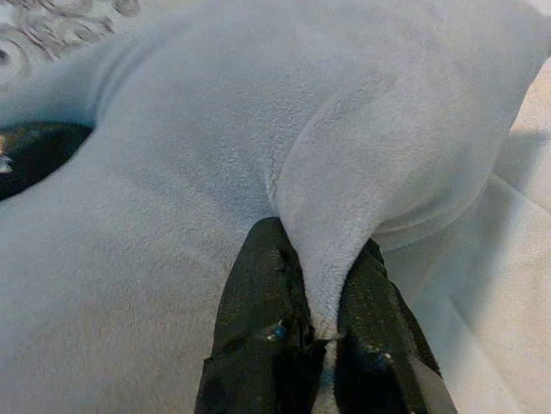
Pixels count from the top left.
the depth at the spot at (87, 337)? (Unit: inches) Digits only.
3.4

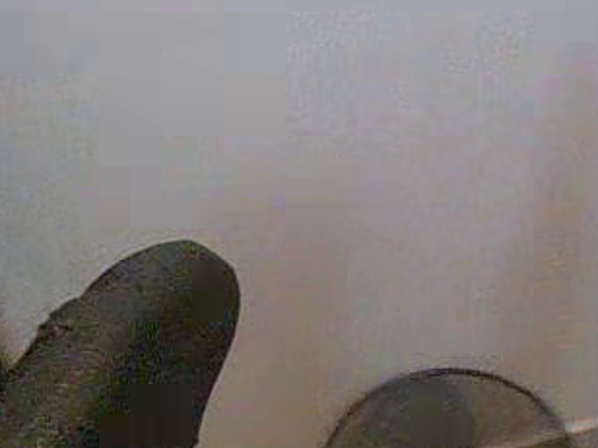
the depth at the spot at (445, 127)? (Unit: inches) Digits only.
26.8

